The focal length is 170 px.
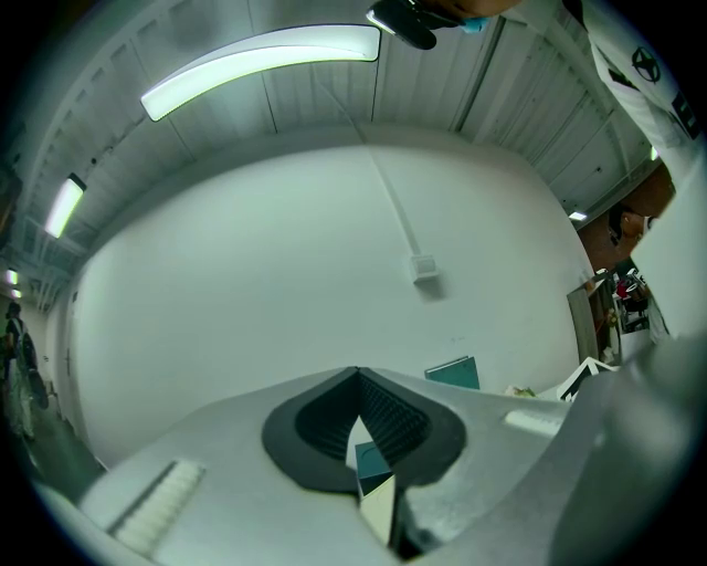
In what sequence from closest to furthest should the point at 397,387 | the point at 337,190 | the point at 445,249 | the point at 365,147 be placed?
the point at 397,387, the point at 445,249, the point at 337,190, the point at 365,147

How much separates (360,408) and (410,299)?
1.550ft

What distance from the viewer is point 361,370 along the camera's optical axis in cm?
10.2

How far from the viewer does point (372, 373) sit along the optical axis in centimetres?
9.9

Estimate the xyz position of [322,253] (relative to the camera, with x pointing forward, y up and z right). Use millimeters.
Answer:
(573, 110, -118)

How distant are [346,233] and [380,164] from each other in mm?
489

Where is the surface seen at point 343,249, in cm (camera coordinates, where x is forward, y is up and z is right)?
(58.1, 12.7, -4.5)

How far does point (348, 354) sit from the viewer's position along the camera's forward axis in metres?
0.474

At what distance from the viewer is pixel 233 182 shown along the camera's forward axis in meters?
0.693

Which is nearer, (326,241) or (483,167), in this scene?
(326,241)

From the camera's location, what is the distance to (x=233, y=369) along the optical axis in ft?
1.435

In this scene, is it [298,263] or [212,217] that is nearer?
[298,263]

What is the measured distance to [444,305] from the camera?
1.743 feet

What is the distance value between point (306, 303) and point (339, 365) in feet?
0.708

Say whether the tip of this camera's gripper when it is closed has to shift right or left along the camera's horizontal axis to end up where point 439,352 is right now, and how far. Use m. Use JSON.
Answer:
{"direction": "right", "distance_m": 0.260}

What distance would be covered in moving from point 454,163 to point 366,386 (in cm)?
125.6

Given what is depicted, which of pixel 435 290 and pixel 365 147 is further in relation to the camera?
pixel 365 147

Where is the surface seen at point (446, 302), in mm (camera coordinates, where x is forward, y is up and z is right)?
(535, -60, 316)

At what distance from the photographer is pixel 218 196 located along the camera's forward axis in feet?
2.179

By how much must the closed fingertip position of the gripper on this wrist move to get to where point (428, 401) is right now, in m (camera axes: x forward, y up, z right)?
(-0.053, 0.005, 0.022)

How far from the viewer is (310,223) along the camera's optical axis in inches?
24.12

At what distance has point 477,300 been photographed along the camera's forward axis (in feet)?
1.781

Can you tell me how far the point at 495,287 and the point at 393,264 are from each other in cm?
44.3

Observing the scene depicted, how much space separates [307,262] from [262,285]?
0.579 feet

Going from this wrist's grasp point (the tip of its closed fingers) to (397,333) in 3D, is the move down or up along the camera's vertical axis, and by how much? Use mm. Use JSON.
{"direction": "down", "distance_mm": 96}

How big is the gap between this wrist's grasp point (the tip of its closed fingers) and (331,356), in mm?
401

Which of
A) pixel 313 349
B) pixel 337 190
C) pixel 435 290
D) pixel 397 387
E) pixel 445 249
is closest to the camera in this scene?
pixel 397 387
